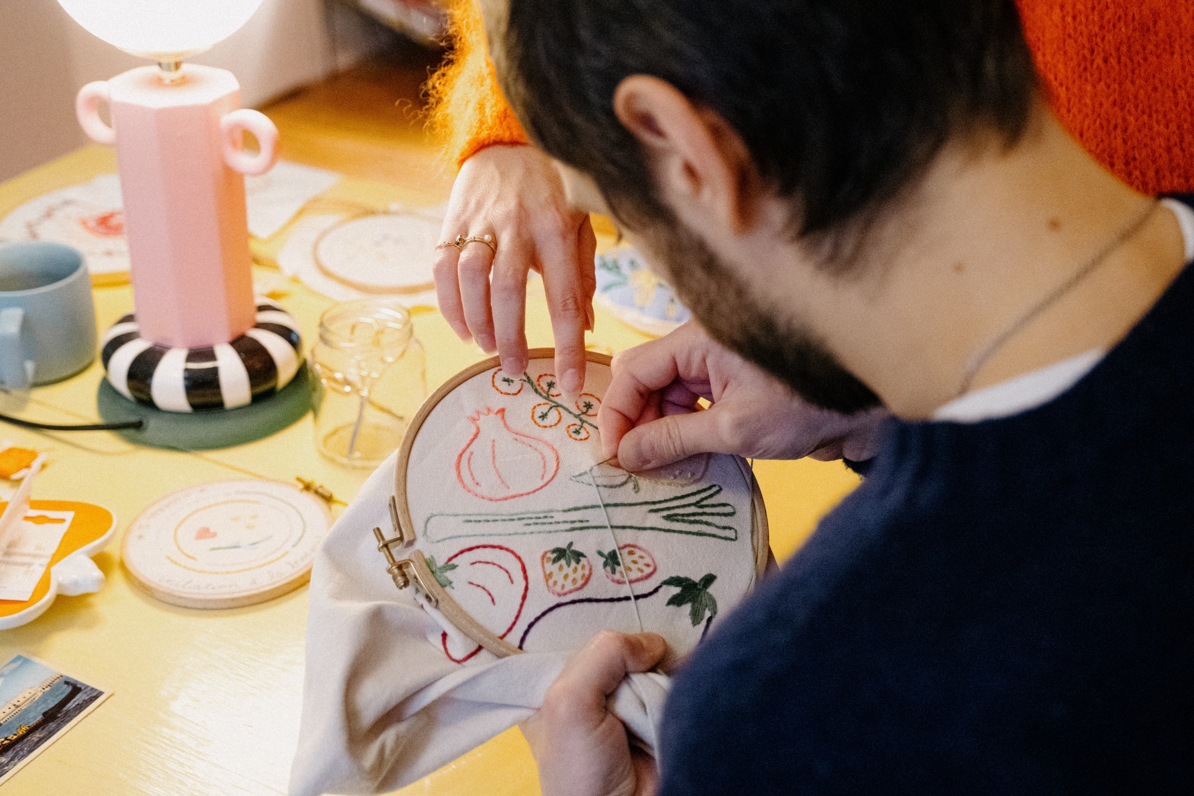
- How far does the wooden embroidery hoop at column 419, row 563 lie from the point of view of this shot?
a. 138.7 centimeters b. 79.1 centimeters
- b. 79.1 centimeters
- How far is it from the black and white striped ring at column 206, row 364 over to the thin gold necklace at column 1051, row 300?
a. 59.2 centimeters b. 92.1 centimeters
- a. 59.2 centimeters
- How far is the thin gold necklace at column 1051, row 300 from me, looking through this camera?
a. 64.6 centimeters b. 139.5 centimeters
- a. 64.6 centimeters
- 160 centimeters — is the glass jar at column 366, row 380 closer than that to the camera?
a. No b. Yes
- b. Yes
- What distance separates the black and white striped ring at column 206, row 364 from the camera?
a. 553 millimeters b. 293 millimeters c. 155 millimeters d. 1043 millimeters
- d. 1043 millimeters
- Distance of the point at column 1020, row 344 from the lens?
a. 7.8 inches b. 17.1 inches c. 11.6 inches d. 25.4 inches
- d. 25.4 inches
